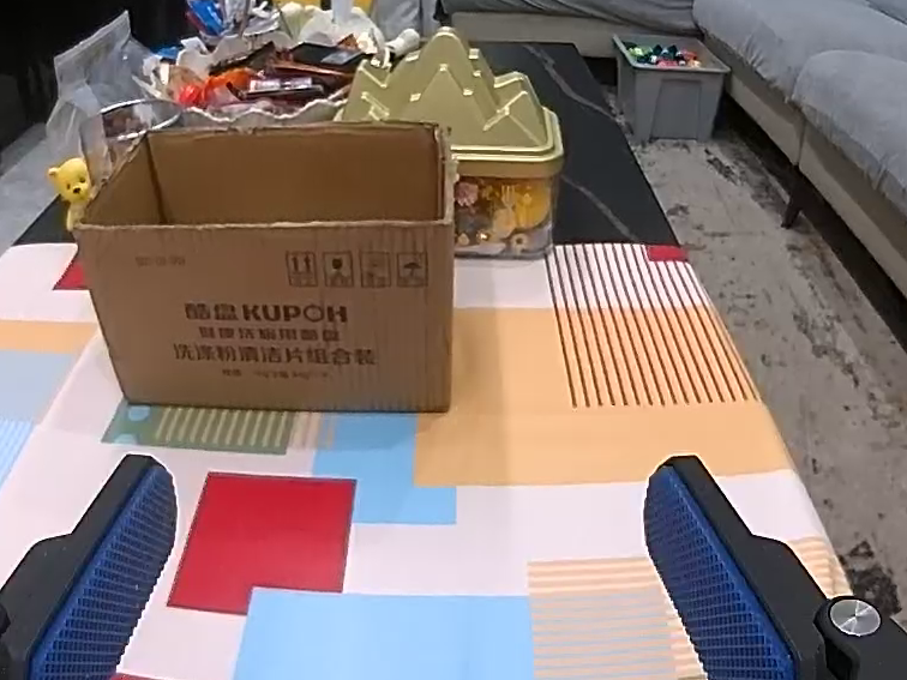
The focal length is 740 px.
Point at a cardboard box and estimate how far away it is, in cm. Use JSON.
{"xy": [282, 263], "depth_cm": 43.0}
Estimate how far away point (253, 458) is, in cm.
46.4
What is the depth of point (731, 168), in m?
1.745
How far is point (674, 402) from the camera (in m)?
0.497
